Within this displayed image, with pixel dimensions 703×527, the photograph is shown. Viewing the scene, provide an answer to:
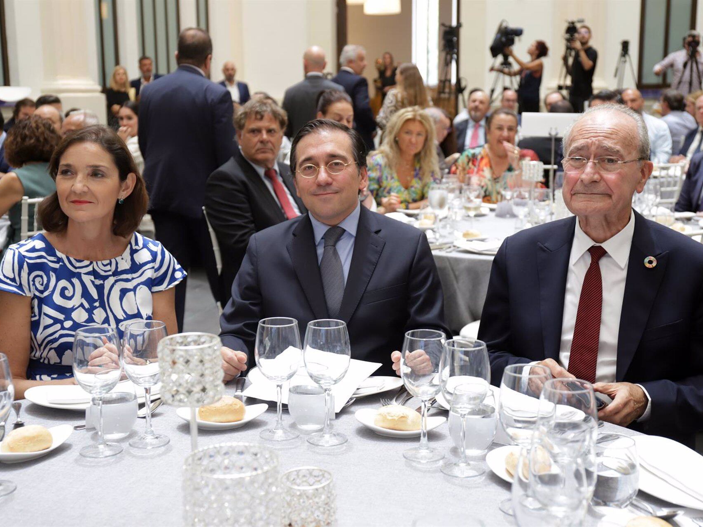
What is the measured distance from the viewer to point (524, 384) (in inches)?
46.8

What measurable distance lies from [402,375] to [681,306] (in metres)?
0.84

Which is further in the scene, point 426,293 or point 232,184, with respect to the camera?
point 232,184

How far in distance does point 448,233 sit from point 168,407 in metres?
2.35

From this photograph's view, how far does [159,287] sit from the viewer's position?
2.22 meters

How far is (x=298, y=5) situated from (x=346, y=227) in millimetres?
10813

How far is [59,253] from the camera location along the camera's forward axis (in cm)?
211

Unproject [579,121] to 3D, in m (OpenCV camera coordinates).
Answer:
(0.57, -0.35, 1.95)

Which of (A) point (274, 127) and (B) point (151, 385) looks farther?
(A) point (274, 127)

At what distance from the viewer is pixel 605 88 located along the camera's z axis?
12210 mm

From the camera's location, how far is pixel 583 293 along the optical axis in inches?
75.1

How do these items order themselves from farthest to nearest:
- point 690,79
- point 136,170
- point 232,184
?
point 690,79 > point 232,184 > point 136,170

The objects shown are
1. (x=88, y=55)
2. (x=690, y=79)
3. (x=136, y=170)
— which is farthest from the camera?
(x=690, y=79)

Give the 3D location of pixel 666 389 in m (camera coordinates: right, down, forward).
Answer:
(0.70, 0.28, 1.74)

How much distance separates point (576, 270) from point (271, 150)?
7.02 feet

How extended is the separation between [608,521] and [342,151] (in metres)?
1.39

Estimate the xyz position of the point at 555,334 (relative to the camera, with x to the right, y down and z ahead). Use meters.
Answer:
(0.50, 0.17, 1.93)

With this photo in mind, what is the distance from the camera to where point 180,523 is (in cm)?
111

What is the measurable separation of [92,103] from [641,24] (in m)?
8.52

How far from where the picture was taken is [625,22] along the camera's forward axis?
12.3 m

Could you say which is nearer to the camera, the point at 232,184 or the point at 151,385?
the point at 151,385

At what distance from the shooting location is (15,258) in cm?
203

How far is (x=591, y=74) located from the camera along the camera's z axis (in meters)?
10.2
